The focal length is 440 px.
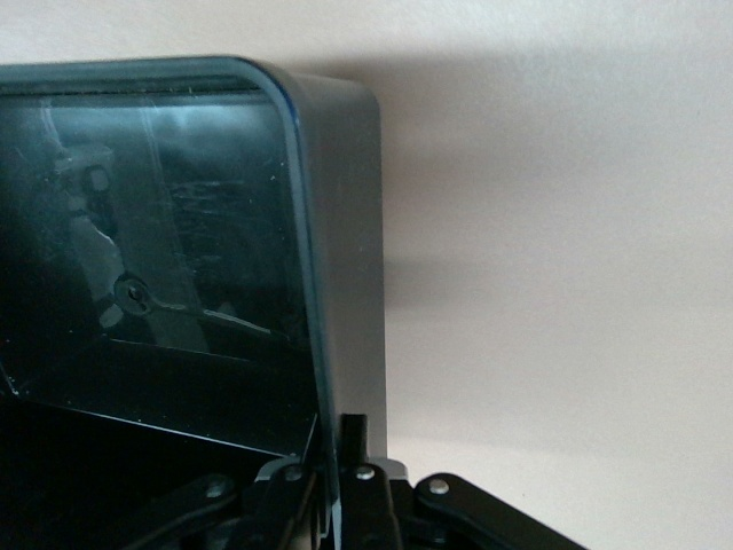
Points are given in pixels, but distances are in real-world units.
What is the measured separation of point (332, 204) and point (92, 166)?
19.0 centimetres

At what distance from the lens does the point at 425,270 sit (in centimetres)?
26.5

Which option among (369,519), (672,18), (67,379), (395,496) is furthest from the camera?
(67,379)

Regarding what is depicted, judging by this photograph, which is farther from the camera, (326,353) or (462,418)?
(462,418)

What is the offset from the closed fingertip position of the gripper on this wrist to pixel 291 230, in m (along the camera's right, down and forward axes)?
(-0.031, -0.085, 0.076)

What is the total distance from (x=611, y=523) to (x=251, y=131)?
37.7 cm

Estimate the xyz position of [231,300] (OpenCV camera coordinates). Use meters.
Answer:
(-0.085, 0.015, 0.273)

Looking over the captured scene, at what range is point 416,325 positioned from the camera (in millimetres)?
284

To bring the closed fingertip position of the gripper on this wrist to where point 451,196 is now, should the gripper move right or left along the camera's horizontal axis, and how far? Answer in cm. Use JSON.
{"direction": "right", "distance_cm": 5.6}

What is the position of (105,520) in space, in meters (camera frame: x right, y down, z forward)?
(-0.144, 0.134, 0.241)

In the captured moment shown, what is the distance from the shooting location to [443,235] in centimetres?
25.3

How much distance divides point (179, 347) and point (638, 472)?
0.332 metres

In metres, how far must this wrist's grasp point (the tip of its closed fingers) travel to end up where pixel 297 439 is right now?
0.127

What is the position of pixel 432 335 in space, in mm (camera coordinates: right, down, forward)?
(40, 37, 285)

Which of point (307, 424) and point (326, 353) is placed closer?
point (326, 353)

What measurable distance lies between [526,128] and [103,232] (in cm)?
24.8

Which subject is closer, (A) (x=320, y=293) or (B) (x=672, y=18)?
(A) (x=320, y=293)

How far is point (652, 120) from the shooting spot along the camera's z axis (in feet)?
0.686

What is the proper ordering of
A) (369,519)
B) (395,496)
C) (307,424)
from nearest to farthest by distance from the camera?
(369,519) < (395,496) < (307,424)

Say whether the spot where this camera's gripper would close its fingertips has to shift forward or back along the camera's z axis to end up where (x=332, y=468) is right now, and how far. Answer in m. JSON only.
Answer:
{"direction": "back", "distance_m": 0.028}

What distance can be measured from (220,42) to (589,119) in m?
0.189

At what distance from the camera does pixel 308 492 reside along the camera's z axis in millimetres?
111

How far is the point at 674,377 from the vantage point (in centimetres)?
27.0

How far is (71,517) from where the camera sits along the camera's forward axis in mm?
240

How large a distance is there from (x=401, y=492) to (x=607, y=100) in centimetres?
19.8

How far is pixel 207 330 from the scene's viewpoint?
0.946 ft

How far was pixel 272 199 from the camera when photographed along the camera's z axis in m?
0.235
